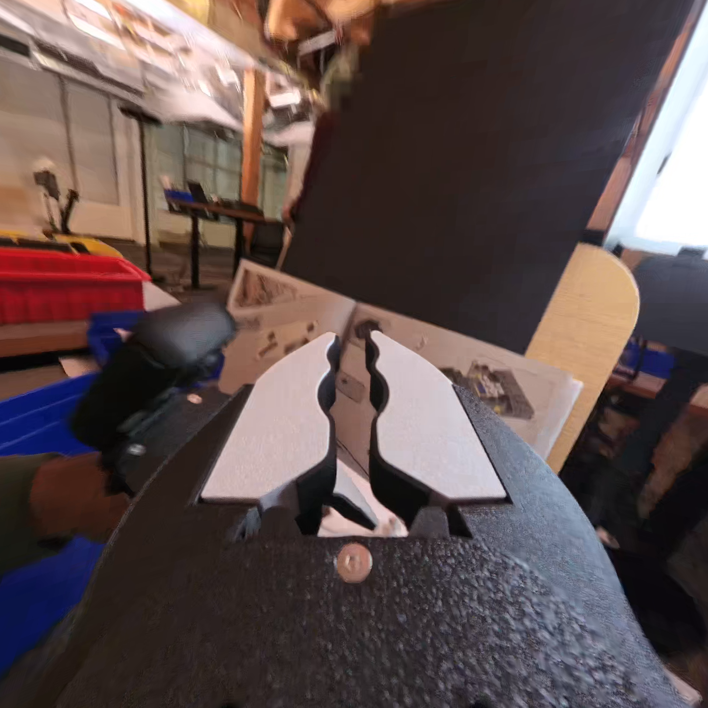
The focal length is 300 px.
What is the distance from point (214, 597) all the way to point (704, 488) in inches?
59.56

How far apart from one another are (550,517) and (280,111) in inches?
208.49

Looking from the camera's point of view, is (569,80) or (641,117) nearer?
(641,117)

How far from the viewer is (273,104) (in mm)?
3916

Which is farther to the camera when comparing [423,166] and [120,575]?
[423,166]

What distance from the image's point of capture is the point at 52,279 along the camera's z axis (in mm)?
587

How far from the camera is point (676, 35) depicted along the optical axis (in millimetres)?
192

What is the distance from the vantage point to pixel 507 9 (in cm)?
25.8

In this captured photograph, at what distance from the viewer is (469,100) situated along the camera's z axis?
0.865 ft

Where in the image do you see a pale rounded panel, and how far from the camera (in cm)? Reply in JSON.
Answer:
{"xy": [586, 325], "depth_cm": 19.9}

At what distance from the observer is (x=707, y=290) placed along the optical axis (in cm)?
23.9

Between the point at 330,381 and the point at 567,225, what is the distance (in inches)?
8.54

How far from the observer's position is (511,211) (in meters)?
0.231

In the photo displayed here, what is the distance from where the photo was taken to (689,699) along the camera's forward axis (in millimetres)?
276

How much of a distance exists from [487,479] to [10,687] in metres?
0.374

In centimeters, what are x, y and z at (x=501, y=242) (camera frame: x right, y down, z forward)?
(11.5, -8.7, 23.1)

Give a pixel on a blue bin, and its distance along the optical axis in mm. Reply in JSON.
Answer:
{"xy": [34, 413], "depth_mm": 355}

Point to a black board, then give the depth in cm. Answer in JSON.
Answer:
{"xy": [479, 153], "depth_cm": 25.1}

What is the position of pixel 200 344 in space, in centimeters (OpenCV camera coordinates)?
(-6.0, -0.4, 11.5)

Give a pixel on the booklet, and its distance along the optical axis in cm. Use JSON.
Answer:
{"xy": [498, 383], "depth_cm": 20.8}

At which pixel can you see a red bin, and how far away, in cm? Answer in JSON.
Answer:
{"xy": [57, 283], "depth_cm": 60.3}

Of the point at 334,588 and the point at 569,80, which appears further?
the point at 569,80
